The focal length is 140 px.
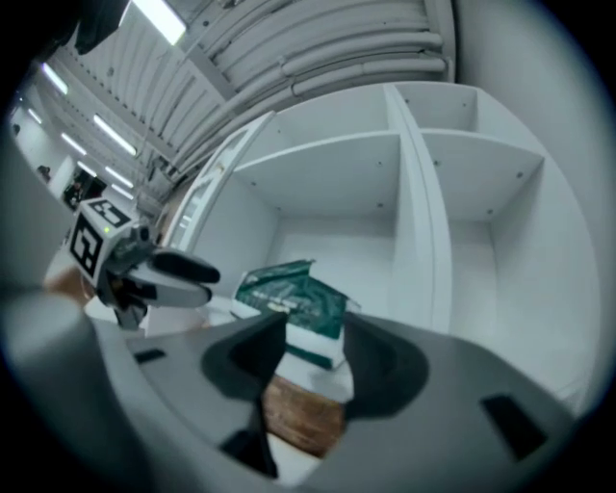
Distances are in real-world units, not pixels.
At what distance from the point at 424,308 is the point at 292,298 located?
130mm

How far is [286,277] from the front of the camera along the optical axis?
18.3 centimetres

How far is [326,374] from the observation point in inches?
4.13

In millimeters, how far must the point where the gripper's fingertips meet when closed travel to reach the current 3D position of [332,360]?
59

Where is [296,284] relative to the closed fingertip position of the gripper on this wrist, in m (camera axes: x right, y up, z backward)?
(-0.010, 0.004, -0.064)

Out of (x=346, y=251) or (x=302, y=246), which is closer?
(x=346, y=251)

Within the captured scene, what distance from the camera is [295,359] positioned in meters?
0.120

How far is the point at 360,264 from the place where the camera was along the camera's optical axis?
0.359 m

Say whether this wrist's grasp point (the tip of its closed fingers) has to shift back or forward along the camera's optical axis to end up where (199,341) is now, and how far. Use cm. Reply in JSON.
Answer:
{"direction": "back", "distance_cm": 5.8}

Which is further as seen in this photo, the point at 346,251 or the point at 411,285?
the point at 346,251

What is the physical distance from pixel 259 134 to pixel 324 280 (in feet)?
1.634

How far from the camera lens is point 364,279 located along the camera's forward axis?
0.341 metres

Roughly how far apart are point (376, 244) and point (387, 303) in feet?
0.492

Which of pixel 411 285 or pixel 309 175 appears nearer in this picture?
pixel 411 285

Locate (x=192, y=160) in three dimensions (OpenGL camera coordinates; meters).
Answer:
(-1.627, 1.144, -1.513)

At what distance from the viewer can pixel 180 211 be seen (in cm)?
40.4

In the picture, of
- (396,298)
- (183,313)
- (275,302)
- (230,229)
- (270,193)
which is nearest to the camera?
(275,302)

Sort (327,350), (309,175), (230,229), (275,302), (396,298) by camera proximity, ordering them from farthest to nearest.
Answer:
(230,229) → (309,175) → (396,298) → (275,302) → (327,350)

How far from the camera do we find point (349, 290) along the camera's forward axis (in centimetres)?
34.6

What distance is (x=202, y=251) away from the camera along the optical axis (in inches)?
11.45

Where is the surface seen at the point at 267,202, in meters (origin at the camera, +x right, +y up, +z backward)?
(-0.143, 0.132, -0.451)

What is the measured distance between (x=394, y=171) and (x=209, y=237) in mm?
418

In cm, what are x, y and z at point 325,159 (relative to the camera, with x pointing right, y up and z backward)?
(2.7, 15.8, -25.0)

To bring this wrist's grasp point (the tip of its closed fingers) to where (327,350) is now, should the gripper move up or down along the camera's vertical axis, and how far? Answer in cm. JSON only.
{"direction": "down", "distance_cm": 4.6}

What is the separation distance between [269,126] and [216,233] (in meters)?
0.414

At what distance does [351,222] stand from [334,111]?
0.381m

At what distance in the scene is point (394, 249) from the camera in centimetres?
31.6
